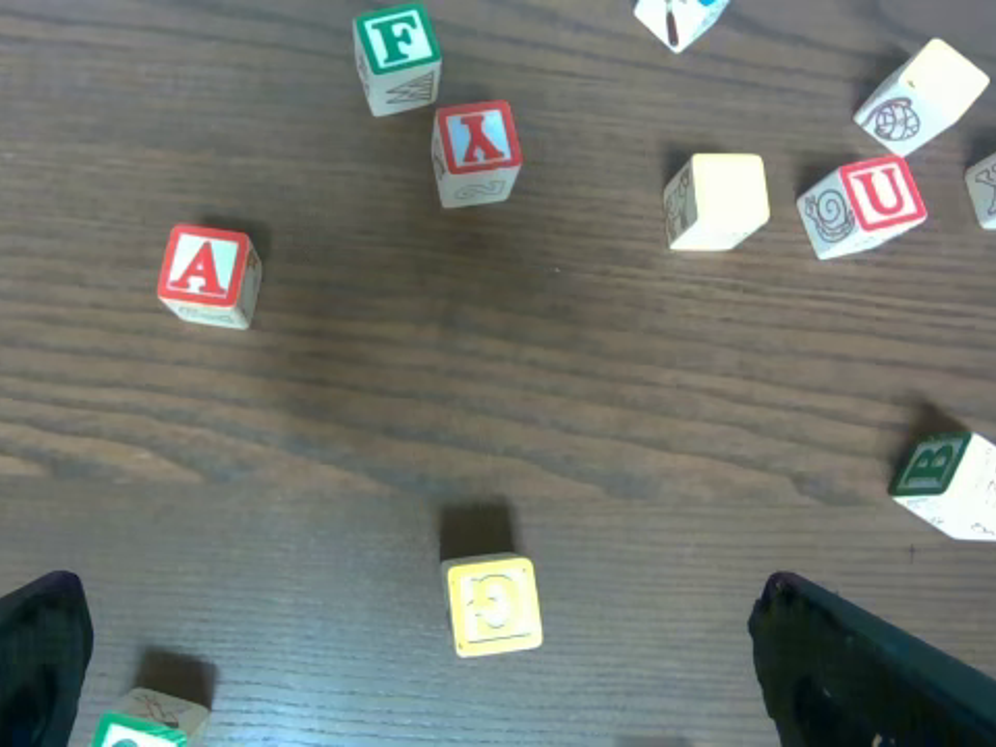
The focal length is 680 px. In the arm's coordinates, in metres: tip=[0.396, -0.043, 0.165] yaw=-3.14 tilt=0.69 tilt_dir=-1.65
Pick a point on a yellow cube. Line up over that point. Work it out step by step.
Yellow cube: pixel (486, 582)
Spot straight below the gripper: (381, 562)
Gap right in the image ≈ 0.036 m
Gap up in the image ≈ -0.005 m
Image right, in the arm's axes = (cos(yaw), sin(yaw)) = (cos(-3.14), sin(-3.14)) = (-1.000, -0.002)
Image up, in the arm's axes = (-sin(yaw), cos(yaw)) = (0.002, -1.000)
Move = gap right × image right + gap up × image up = 0.036 × (-1.000, -0.002) + (-0.005) × (0.002, -1.000) = (-0.036, 0.005) m
Goal = tip + move = (0.396, -0.043) + (-0.036, 0.005) = (0.360, -0.038) m
Length of the move = √((-0.036)² + 0.005²) = 0.036 m
Already lined up (within 0.02 m)? 0.036 ≥ 0.02, so no
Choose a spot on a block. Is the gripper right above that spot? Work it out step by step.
Block: pixel (930, 92)
Spot straight below the gripper: (381, 562)
Gap right in the image ≈ 0.226 m
Gap up in the image ≈ 0.194 m
Image right, in the arm's axes = (cos(yaw), sin(yaw)) = (cos(-3.14), sin(-3.14)) = (-1.000, -0.002)
Image up, in the arm's axes = (-sin(yaw), cos(yaw)) = (0.002, -1.000)
Move = gap right × image right + gap up × image up = 0.226 × (-1.000, -0.002) + 0.194 × (0.002, -1.000) = (-0.226, -0.194) m
Goal = tip + move = (0.396, -0.043) + (-0.226, -0.194) = (0.170, -0.237) m
Length of the move = √((-0.226)² + (-0.194)²) = 0.298 m
Lined up (within 0.02 m)? 0.298 ≥ 0.02, so no
